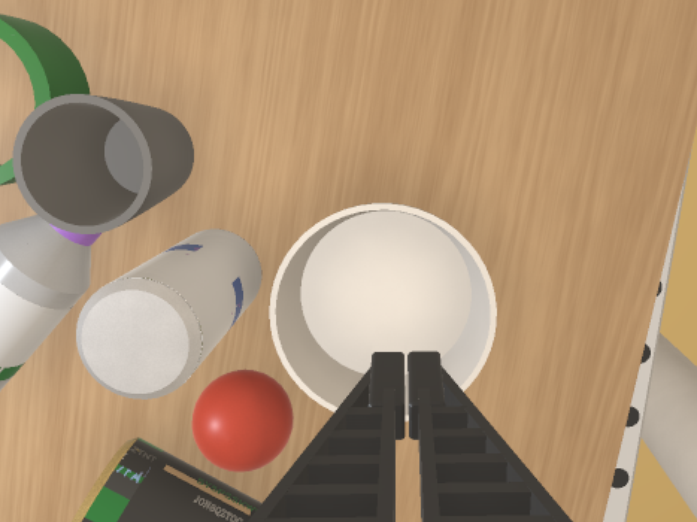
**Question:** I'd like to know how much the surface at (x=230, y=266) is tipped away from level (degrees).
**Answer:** 90°

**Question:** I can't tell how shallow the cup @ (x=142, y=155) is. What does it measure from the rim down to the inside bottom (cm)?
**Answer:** 8 centimetres

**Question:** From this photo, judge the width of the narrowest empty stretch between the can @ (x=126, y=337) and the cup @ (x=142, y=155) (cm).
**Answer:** 2 centimetres

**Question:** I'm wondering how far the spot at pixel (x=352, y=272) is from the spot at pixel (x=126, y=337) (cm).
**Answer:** 15 centimetres

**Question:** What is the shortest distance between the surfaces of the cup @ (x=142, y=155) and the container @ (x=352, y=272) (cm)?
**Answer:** 7 centimetres

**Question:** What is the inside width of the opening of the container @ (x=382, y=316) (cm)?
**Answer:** 11 centimetres

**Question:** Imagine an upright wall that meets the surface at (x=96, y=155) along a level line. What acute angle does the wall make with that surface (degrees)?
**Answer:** 5°

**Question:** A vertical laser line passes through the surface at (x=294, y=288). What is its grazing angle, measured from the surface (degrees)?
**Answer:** 11°

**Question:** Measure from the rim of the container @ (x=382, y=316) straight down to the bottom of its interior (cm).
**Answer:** 4 centimetres

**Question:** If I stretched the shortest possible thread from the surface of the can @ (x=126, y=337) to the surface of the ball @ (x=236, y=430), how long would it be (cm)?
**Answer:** 3 centimetres

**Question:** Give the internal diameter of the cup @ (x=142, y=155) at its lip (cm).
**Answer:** 6 centimetres

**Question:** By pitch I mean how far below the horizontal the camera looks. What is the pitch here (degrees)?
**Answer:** 77°

